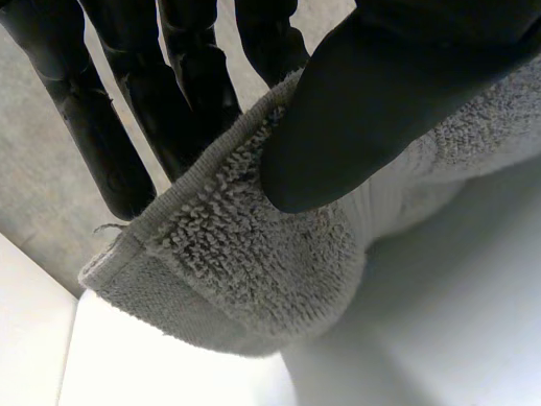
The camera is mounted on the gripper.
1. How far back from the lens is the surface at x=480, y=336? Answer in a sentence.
The surface at x=480, y=336 appears at a camera distance of 250 millimeters.
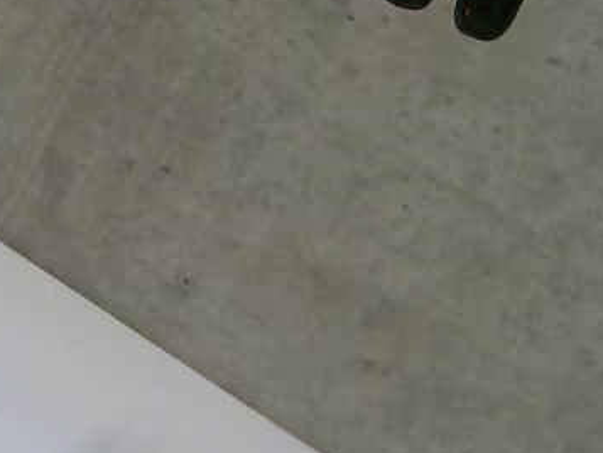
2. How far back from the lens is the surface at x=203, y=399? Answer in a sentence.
The surface at x=203, y=399 appears at a camera distance of 665 millimeters.
